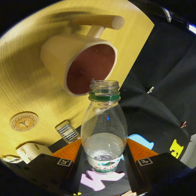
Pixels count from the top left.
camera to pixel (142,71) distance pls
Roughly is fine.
~864 millimetres.

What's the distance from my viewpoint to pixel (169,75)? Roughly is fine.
~682 millimetres.

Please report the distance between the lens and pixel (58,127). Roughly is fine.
~337 millimetres.

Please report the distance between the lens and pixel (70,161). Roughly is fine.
~64 millimetres.

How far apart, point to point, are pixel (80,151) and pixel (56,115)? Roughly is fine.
~245 millimetres.

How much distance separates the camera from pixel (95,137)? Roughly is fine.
~88 millimetres.

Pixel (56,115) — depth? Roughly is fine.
~300 millimetres.

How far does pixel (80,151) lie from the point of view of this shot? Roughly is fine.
~92 millimetres.

